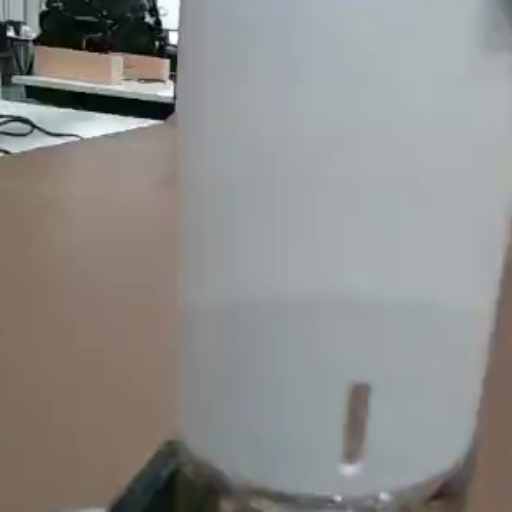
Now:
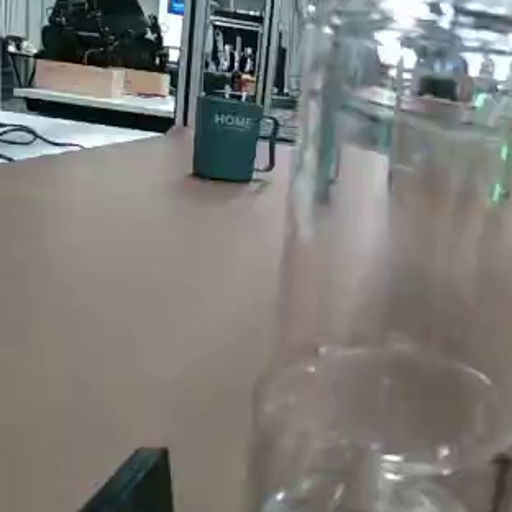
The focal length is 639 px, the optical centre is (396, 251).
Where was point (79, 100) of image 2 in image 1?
[79, 87]
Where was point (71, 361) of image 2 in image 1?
[65, 373]
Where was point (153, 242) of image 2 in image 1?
[151, 239]
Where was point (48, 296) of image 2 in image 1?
[43, 301]
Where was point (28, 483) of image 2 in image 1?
[18, 511]
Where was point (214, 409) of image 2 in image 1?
hidden
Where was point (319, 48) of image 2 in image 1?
moved
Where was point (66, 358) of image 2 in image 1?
[60, 370]
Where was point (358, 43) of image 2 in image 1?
moved
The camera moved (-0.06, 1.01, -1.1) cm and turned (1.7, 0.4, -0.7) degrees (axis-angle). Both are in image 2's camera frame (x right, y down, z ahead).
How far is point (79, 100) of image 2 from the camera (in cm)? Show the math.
In image 1: (79, 87)
Lens distortion: small
With the camera's turn undone = (79, 87) rotated by (-1.7, -0.4, 0.7) degrees = (78, 103)
Shift in y = 103 - 100 = 3 px, too small to triangulate
Depth ~ 192.4 cm
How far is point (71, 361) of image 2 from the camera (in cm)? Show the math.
In image 1: (65, 373)
Lens distortion: small
With the camera's turn undone = (65, 373) rotated by (-1.7, -0.4, 0.7) degrees = (56, 389)
Shift in y = 389 - 361 = 28 px
Pixels from centre = 389 - 251 = 138 px
Depth = (focal length * move down - pixels from centre * move ahead) / shift = (639 * 1.01 - 138 * (-1.1)) / 28 = (645.39 - (-151.8)) / 28 = 797.19 / 28 = 28.5 cm
